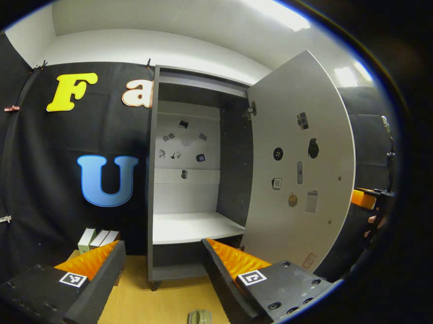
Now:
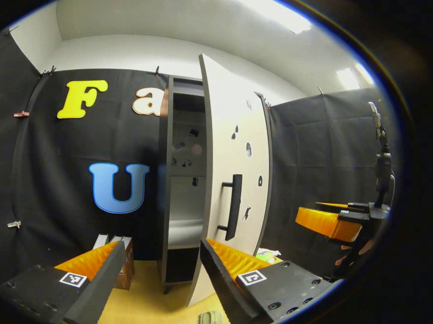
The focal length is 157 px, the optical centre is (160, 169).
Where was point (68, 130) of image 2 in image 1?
[57, 123]
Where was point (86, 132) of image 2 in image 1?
[75, 125]
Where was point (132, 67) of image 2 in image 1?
[123, 60]
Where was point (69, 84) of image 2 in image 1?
[59, 78]
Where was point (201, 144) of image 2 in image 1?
[191, 136]
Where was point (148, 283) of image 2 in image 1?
[136, 278]
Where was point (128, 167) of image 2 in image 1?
[116, 160]
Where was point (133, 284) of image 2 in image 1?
[121, 280]
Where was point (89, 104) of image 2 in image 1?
[78, 96]
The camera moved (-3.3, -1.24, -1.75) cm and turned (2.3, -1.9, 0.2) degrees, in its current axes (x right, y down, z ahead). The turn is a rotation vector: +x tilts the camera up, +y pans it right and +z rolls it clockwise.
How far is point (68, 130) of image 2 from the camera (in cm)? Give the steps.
Same point in image 1: (57, 123)
Lens distortion: too large to triangulate
Depth by eye ≈ 76.6 cm
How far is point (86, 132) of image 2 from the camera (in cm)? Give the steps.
Same point in image 1: (75, 125)
Lens distortion: too large to triangulate
Depth by eye ≈ 80.2 cm
